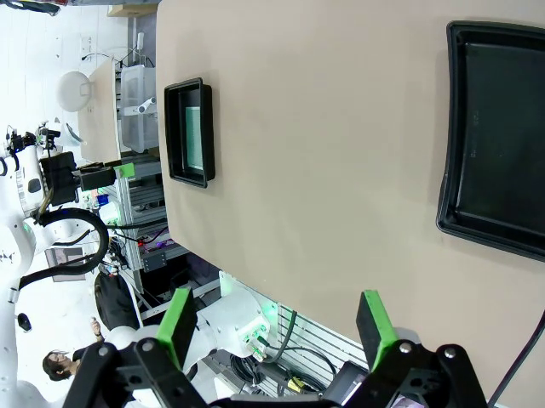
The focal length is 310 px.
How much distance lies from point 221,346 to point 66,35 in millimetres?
3211

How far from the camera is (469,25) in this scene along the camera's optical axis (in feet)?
0.587

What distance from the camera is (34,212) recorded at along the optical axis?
1.308 feet

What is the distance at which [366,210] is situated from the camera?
338 mm

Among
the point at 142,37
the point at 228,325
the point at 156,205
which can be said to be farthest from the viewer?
the point at 142,37

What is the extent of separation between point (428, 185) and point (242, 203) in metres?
0.304

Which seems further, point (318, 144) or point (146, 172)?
point (146, 172)

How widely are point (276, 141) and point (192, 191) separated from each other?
0.267 m

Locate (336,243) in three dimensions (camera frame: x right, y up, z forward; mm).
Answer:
(81, -40, 380)

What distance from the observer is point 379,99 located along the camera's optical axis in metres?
0.292

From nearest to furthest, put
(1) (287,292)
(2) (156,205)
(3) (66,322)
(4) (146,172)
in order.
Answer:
(1) (287,292)
(4) (146,172)
(2) (156,205)
(3) (66,322)

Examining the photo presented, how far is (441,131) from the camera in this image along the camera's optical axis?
0.254m

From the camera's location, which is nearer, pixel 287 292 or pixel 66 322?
pixel 287 292

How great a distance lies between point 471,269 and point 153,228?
6.754 feet

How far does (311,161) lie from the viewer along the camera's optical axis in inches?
14.88

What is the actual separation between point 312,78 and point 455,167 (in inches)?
7.93

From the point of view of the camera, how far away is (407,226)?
0.305m

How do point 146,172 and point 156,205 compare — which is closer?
point 146,172

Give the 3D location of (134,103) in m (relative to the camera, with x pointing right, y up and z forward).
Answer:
(-0.837, 0.664, 1.643)

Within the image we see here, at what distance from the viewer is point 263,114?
0.417 m

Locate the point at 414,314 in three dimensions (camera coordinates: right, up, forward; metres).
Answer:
(0.166, -0.120, 0.318)

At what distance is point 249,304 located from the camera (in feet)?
2.470

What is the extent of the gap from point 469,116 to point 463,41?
0.230 feet
